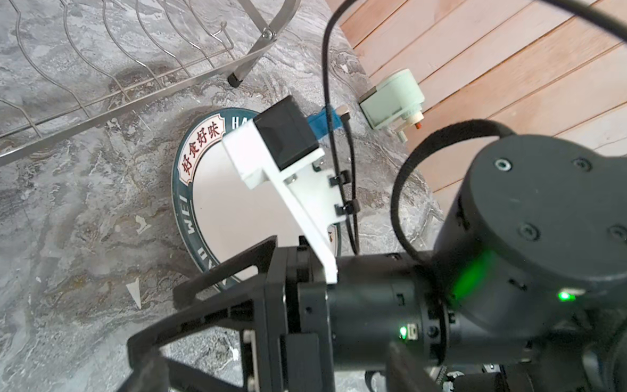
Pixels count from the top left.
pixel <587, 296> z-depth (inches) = 5.1
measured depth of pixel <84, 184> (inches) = 10.1
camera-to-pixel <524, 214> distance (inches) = 5.2
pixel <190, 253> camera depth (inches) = 10.9
